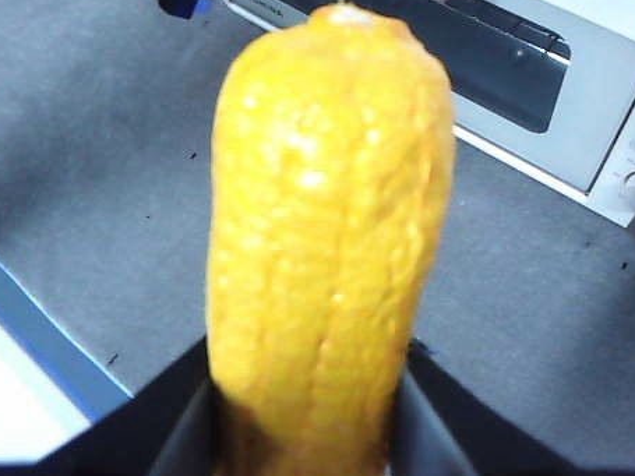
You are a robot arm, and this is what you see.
Q: Q: distance between point (324, 454) and point (593, 34)? Report lengths in metres. Format: JSON
A: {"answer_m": 0.230}
Q: What's the camera depth reading for point (339, 21)? Report lengths in metres. Format: JSON
A: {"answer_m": 0.091}
Q: What's the distance to point (356, 372) from the camera position? Report lengths in metres. Format: JSON
A: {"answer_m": 0.097}
Q: Tell me the distance from the viewpoint to point (591, 208). Report lengths in metres. Format: JSON
A: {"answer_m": 0.382}
